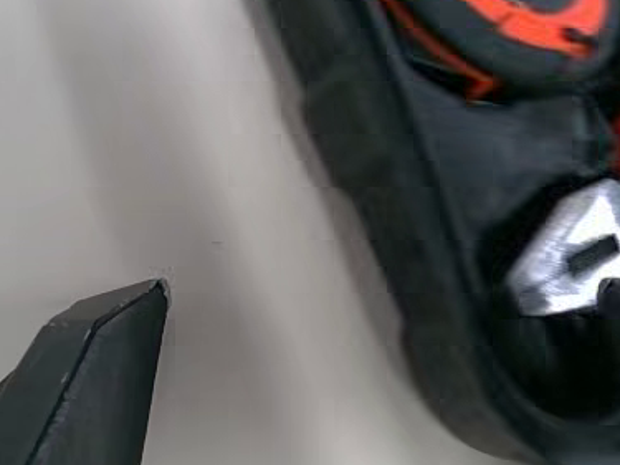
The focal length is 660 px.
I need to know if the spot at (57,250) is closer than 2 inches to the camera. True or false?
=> false
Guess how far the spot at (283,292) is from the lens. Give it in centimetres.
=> approx. 11.3 centimetres
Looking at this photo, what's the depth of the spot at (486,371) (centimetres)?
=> approx. 9.8 centimetres
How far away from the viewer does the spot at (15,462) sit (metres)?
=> approx. 0.060 metres
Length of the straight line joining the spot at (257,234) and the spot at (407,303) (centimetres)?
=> approx. 2.9 centimetres
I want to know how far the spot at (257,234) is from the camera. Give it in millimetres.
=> approx. 114 millimetres
